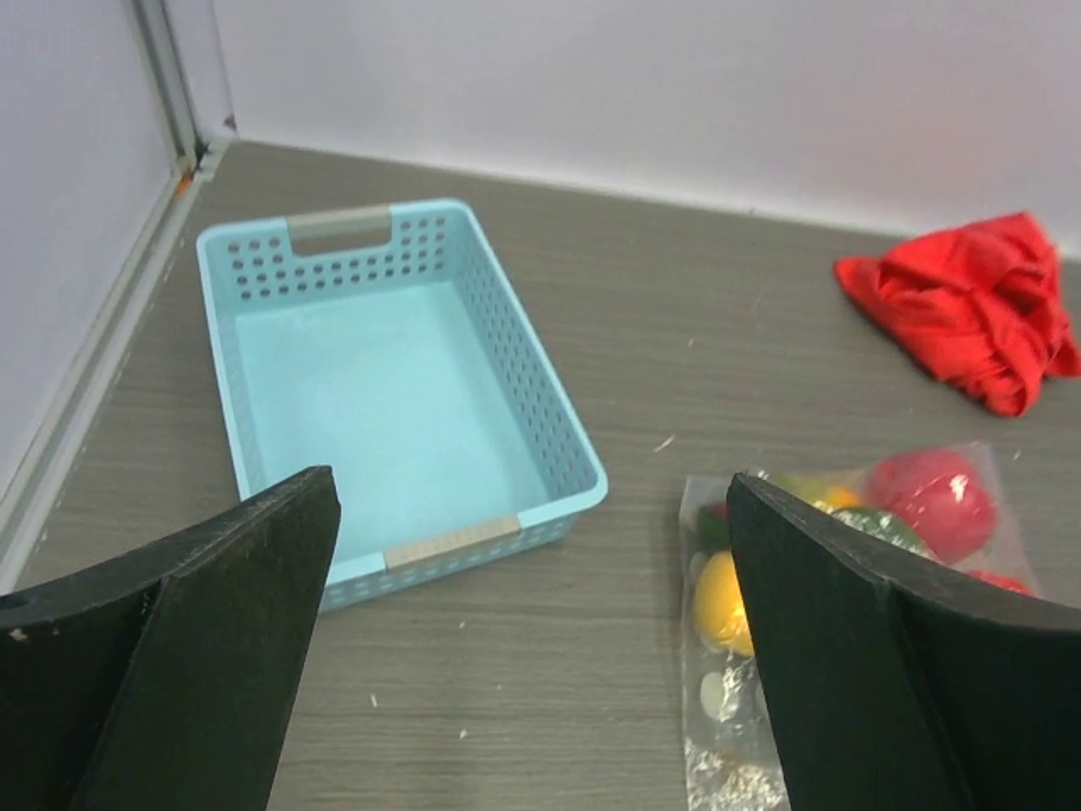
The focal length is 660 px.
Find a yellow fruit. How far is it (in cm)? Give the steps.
Pixel: (718, 600)
Edges: (708, 562), (727, 648)
Size in the image = √((727 − 708)² + (648 − 562)²) = 88 px
Real size ≈ 5.5 cm
Depth = focal length × real size ÷ size in the image = 660 × 5.5 ÷ 88 = 41.2 cm
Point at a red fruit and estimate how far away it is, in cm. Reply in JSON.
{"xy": [933, 489], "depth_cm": 42.2}
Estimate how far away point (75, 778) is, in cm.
6.9
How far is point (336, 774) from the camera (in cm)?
36.8
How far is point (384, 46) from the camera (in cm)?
63.1
